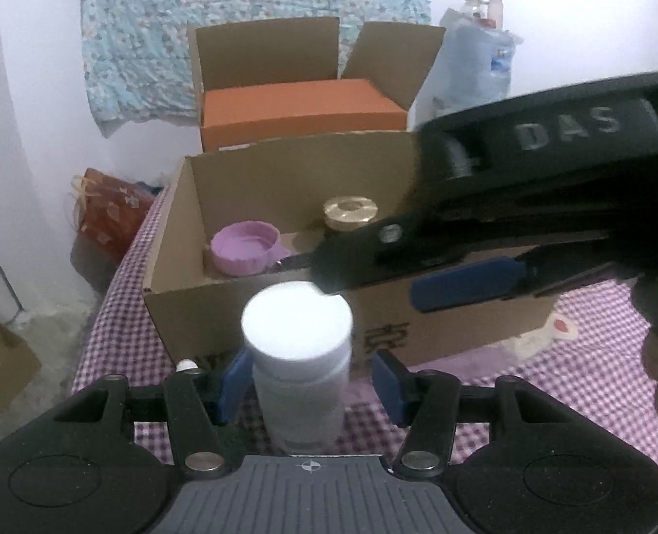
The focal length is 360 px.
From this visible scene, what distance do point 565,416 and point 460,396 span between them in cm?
3.1

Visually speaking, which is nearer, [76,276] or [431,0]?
[76,276]

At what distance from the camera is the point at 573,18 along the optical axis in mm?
1276

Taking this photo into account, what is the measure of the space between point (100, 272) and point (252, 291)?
1157 millimetres

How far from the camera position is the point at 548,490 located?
0.05 meters

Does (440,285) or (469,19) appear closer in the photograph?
(440,285)

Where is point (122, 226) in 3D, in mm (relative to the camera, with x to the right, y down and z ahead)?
(-574, -115, 904)

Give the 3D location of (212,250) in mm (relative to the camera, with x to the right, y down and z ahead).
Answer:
(-114, -16, 348)

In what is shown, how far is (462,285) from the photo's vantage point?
0.15 meters

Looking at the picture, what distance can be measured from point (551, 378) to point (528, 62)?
1803 mm

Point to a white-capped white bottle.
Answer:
(297, 363)

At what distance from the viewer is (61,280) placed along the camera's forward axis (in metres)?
0.92

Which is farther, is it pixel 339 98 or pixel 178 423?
pixel 339 98

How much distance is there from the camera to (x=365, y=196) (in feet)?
1.36

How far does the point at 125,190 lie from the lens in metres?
1.01

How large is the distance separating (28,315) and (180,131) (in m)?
0.91

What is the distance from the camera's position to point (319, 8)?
3.710 ft

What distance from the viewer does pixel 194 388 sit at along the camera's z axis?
0.297 ft

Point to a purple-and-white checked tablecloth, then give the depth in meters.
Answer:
(126, 310), 0.318 meters
